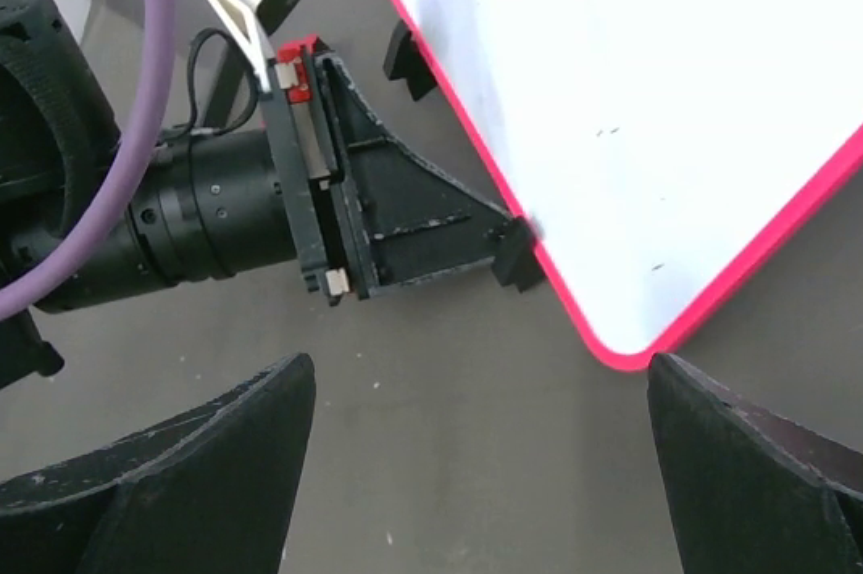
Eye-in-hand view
Query: You're trying to reach the whiteboard at <670, 66>. Move left or right?
Result: The whiteboard at <670, 66>? right.
Query: How far should the end effector advance along its axis to be level with the whiteboard at <670, 66>?
Result: I'd say 11.6 cm.
